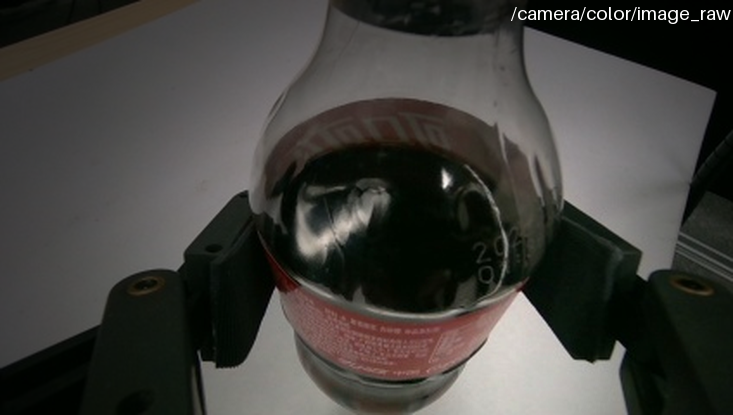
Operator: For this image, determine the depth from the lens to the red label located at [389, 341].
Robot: 0.076 metres
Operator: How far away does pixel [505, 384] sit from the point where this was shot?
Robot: 0.181 metres
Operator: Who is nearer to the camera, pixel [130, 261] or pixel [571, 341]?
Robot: pixel [571, 341]
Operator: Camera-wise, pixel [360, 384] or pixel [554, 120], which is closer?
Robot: pixel [360, 384]
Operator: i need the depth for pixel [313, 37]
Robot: 0.377 metres
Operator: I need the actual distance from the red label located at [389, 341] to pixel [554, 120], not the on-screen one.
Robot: 0.302 metres
